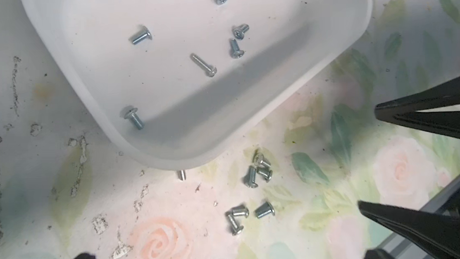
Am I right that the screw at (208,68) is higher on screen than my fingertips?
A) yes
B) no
A
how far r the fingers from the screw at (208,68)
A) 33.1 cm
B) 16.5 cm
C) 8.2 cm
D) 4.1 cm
B
